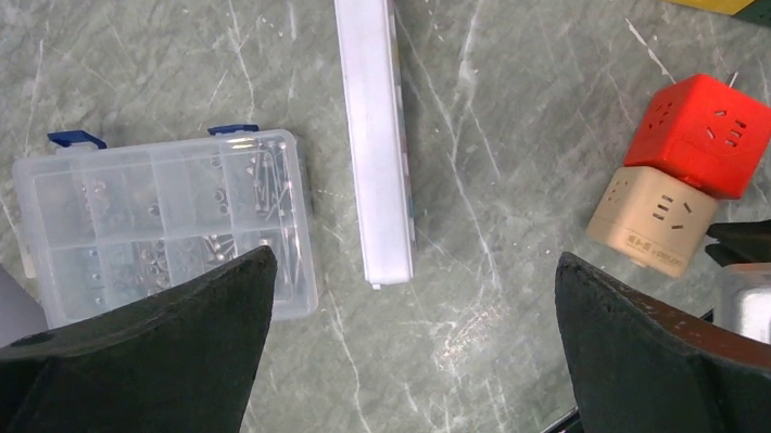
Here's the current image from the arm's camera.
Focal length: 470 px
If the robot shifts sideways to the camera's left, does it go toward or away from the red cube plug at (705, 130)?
Away from
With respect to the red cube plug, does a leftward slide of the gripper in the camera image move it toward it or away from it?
Away from it
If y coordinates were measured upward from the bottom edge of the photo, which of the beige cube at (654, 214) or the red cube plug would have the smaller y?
The beige cube
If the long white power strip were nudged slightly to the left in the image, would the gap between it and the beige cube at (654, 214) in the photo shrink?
No
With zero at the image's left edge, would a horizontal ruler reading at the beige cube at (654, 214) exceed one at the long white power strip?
Yes
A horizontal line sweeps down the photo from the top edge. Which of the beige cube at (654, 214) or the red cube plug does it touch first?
The red cube plug
